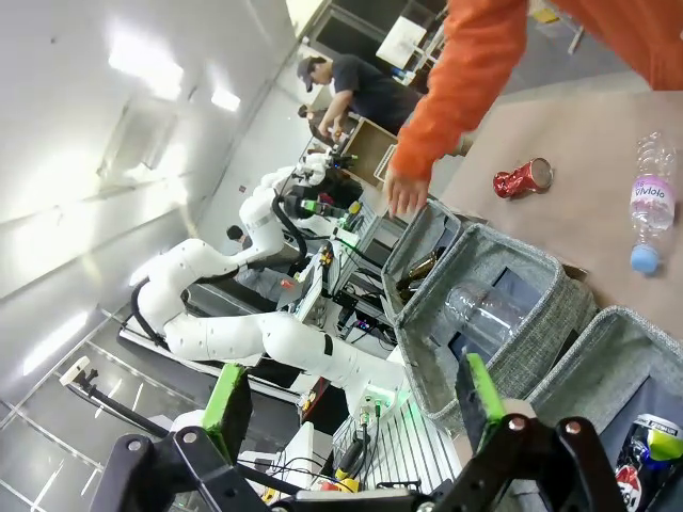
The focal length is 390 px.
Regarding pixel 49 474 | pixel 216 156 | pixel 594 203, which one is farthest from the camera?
pixel 216 156

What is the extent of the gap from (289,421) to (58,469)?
2.372 metres

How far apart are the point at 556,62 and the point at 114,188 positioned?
3850 millimetres

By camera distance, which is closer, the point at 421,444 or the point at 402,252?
the point at 421,444

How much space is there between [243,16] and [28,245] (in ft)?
9.657

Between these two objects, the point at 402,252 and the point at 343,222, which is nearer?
the point at 402,252

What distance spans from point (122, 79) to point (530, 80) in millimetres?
3294

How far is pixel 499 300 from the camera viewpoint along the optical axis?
56.7 centimetres

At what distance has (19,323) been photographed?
227.5 centimetres

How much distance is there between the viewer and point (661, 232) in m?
0.311

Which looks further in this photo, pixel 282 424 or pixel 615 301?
pixel 282 424

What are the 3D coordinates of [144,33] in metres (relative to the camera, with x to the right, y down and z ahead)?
(-1.409, -1.647, 2.143)

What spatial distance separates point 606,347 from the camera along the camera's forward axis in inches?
11.46

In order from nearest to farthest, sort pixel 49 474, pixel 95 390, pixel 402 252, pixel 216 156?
pixel 95 390 < pixel 402 252 < pixel 49 474 < pixel 216 156

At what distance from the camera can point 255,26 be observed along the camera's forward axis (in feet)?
11.966

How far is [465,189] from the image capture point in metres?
0.916

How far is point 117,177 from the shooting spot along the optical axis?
283.7cm

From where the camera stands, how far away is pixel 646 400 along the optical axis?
10.07 inches

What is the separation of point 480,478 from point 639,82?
7.780 feet

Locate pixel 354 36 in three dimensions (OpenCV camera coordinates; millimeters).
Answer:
(171, -3216, 4795)

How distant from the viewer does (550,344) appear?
0.353 m

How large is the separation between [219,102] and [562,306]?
4371 millimetres

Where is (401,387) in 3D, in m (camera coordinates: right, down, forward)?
(0.158, 0.328, 0.990)
